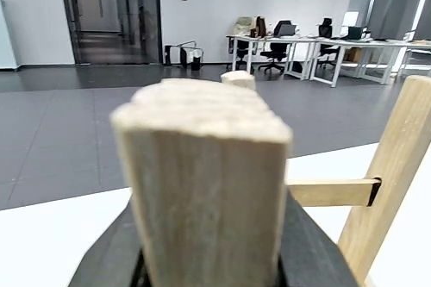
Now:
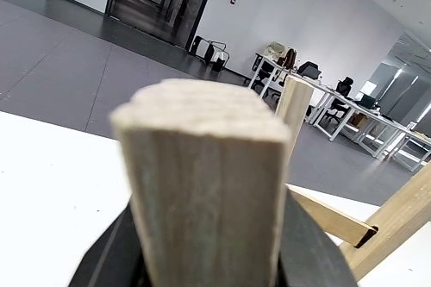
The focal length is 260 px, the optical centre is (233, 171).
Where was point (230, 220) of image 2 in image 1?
on the gripper
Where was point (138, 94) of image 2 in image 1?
on the gripper
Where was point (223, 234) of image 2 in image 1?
on the gripper
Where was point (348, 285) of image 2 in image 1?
on the gripper
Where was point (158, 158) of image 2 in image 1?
on the gripper
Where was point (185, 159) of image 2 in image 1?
on the gripper
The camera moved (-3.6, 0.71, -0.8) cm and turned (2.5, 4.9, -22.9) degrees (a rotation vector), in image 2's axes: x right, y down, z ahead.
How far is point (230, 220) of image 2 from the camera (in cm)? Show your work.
Match in image 1: it moves with the camera, so can't triangulate
Estimated depth ≈ 5.1 cm
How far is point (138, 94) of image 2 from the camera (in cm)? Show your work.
Match in image 1: it moves with the camera, so can't triangulate
Estimated depth ≈ 5.3 cm
